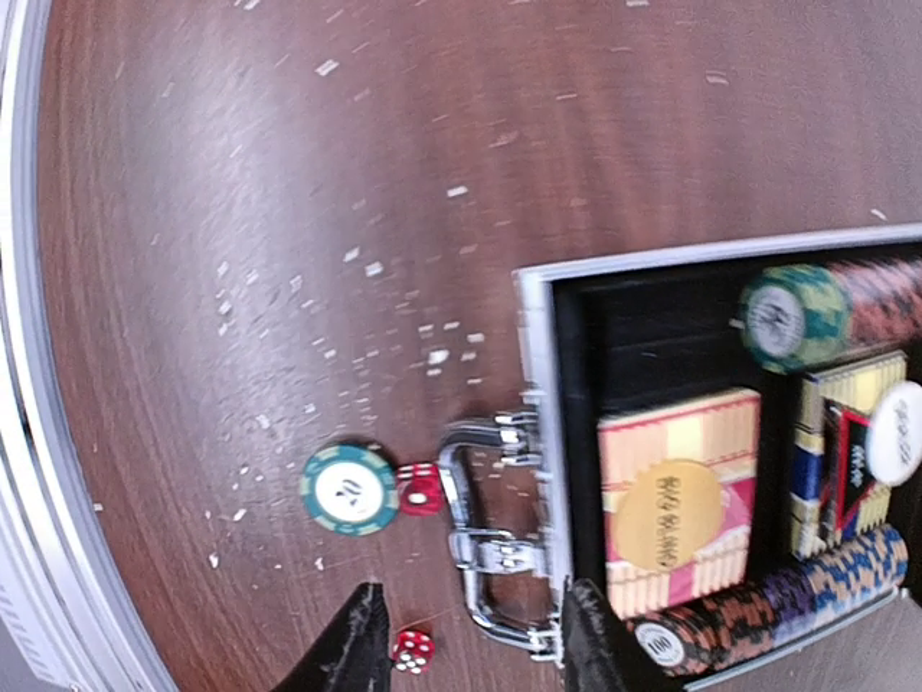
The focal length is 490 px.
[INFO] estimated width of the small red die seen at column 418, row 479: 1.7 centimeters.
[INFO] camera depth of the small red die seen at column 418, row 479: 18.1 centimeters.
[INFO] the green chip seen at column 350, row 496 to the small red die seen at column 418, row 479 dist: 2.9 centimeters.
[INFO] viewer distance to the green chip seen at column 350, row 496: 18.2 centimeters.
